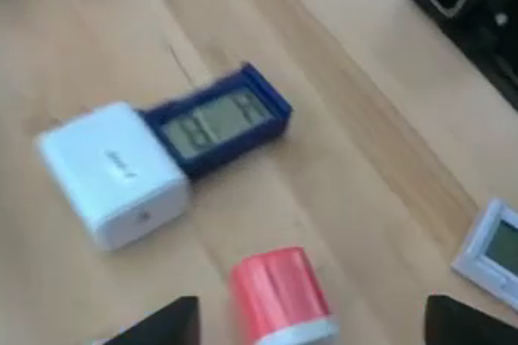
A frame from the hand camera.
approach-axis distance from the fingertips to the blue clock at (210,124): 11.7 centimeters
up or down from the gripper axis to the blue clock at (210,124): up
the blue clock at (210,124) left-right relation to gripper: left
